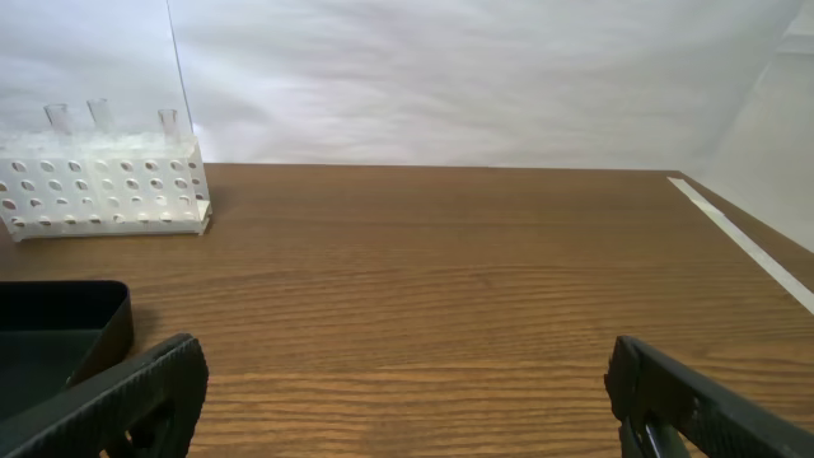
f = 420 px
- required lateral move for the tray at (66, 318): left
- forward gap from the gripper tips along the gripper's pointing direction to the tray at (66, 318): 0.138 m
